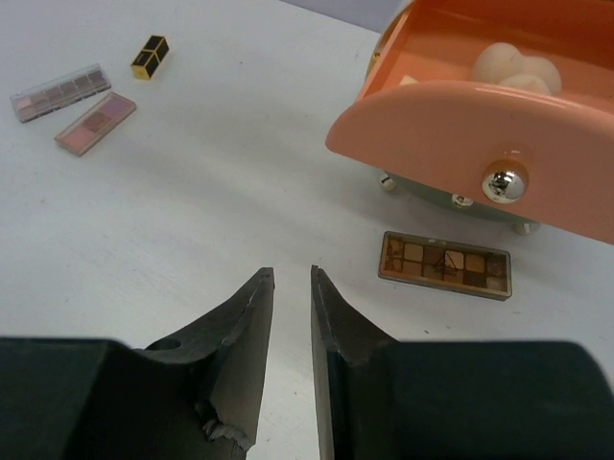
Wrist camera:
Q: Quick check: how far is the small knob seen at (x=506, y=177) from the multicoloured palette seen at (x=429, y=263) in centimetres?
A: about 20.4 cm
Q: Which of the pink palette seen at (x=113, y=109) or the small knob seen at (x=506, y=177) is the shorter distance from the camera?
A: the small knob
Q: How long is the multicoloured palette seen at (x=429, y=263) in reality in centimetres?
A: about 12.8 cm
